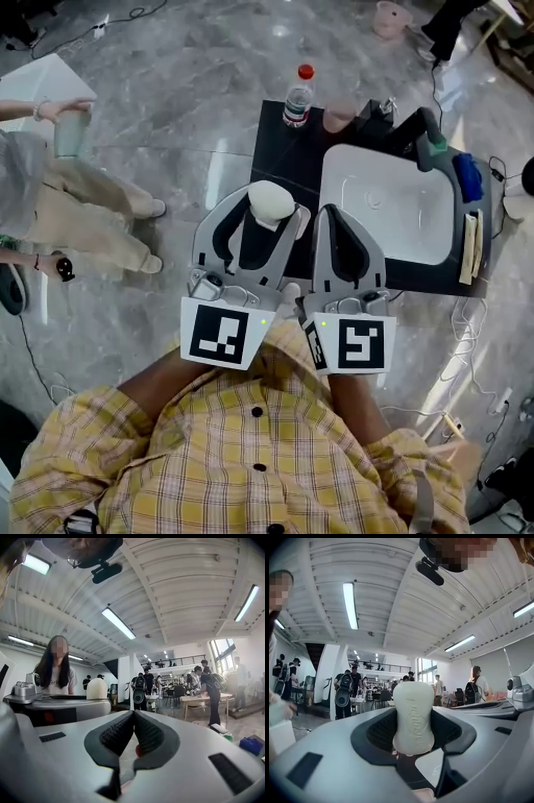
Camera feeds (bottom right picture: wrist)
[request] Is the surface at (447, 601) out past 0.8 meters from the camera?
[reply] Yes.
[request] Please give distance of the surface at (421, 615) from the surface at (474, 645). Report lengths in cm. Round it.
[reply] Around 263 centimeters, point to point.
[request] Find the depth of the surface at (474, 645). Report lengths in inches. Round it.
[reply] It's about 91 inches away.
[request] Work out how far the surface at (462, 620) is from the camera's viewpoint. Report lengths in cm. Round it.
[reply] About 152 centimeters.
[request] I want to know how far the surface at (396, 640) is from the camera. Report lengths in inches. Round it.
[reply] 111 inches, roughly.
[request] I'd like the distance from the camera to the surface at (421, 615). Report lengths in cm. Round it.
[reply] Roughly 168 centimeters from the viewpoint.
